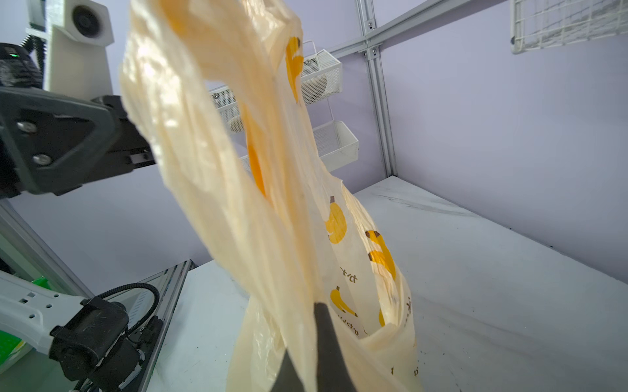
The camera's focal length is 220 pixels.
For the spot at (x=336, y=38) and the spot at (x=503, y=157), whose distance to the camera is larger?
spot at (x=336, y=38)
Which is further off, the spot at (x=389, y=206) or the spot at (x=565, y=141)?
spot at (x=389, y=206)
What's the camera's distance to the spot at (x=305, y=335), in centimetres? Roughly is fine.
6
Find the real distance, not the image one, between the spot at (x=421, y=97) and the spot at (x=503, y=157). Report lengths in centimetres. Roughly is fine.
22
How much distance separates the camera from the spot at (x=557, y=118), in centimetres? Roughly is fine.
31
